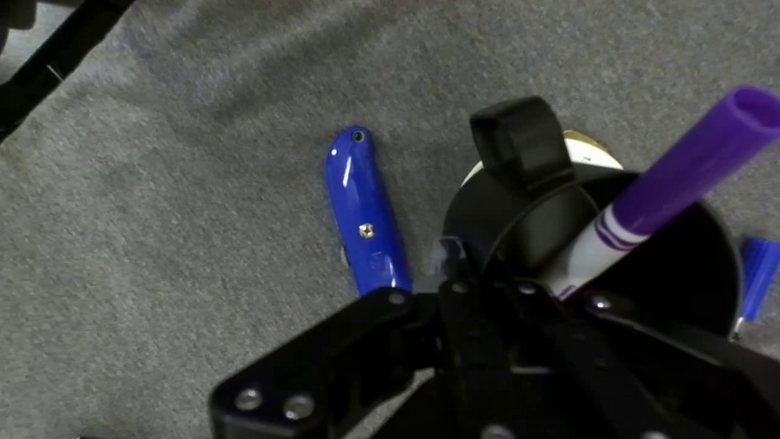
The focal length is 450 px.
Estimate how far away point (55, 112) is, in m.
0.27
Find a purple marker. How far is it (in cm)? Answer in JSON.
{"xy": [738, 127], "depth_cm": 9.0}
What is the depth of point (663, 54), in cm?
25.4
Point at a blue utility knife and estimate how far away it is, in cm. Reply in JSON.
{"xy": [356, 188], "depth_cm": 25.8}
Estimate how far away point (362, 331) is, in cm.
10.5
